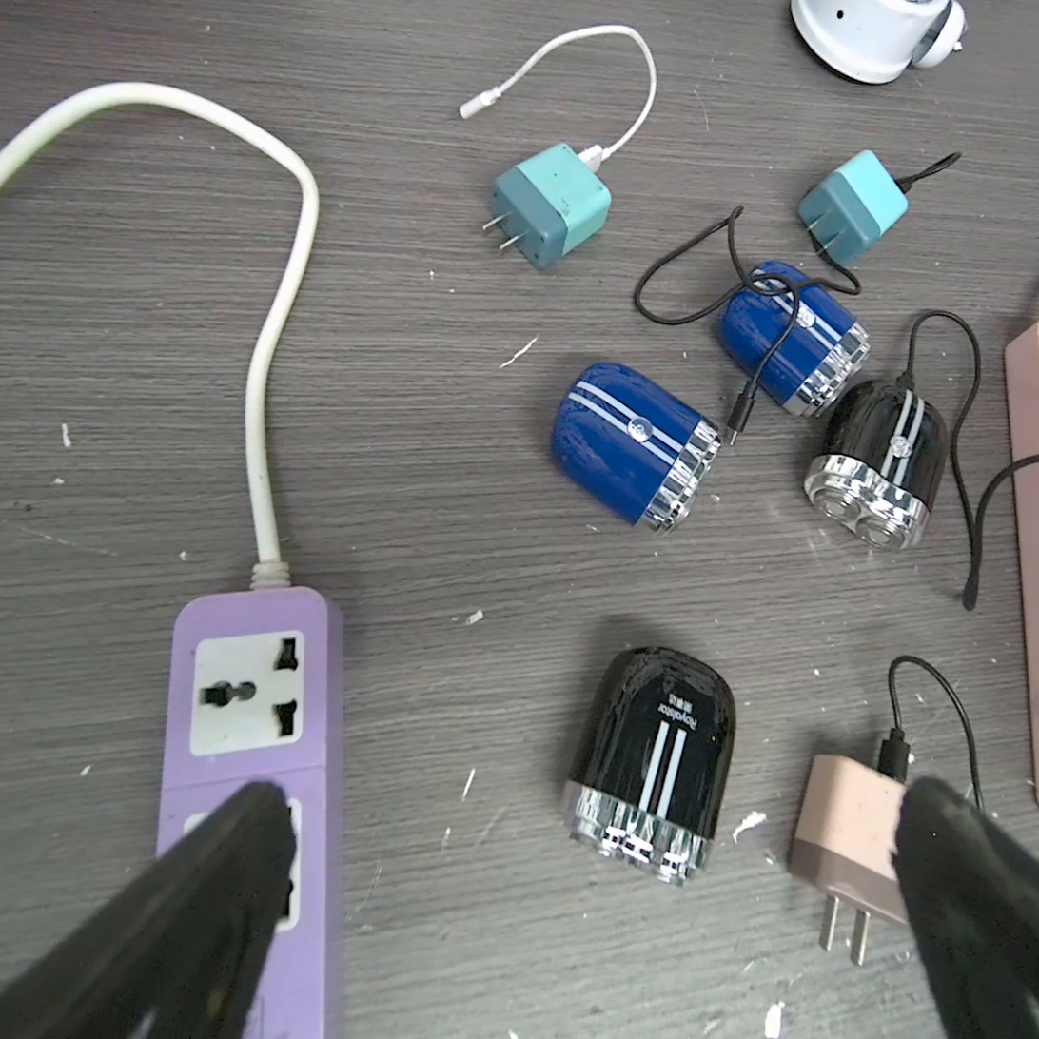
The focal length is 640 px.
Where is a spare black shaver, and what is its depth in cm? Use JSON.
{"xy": [650, 747], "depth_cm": 22.6}
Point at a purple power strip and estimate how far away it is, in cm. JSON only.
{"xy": [244, 697], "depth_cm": 20.9}
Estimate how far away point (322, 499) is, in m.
0.265
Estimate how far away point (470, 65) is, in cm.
36.3
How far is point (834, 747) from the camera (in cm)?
27.4
